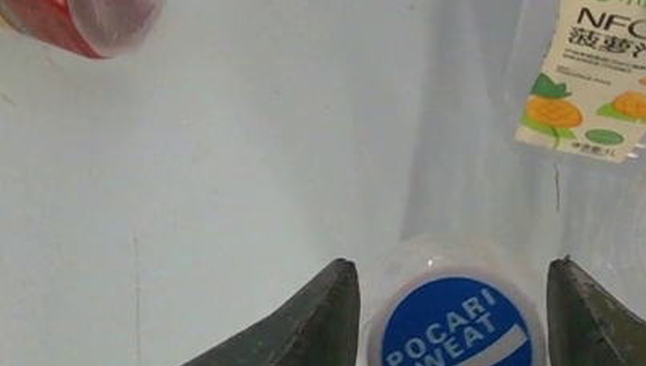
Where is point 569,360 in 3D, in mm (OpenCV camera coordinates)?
(41, 30, 110)

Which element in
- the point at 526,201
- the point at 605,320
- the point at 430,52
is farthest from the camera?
the point at 430,52

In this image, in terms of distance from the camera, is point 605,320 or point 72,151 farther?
point 72,151

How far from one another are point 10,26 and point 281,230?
16.4 cm

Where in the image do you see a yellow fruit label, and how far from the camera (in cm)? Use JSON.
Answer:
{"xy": [635, 0], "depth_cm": 19.0}

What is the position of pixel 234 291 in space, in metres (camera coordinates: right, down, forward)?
(-0.039, 0.051, 0.336)

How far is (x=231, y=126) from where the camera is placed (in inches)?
14.31

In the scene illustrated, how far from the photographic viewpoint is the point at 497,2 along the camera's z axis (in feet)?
1.20

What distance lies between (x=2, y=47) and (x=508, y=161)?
0.27 meters

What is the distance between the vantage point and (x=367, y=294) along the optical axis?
12.81 inches

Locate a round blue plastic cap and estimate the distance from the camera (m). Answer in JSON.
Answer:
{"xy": [456, 357], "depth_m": 0.110}

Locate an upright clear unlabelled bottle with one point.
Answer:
(443, 249)

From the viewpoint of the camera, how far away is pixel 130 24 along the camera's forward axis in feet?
1.23

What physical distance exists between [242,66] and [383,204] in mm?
106

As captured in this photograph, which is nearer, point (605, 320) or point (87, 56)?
point (605, 320)

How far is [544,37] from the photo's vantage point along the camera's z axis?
8.92 inches

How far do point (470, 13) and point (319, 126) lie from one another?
0.10m

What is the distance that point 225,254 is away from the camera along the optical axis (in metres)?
0.34

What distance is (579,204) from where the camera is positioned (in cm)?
32.2

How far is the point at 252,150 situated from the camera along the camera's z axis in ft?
1.17
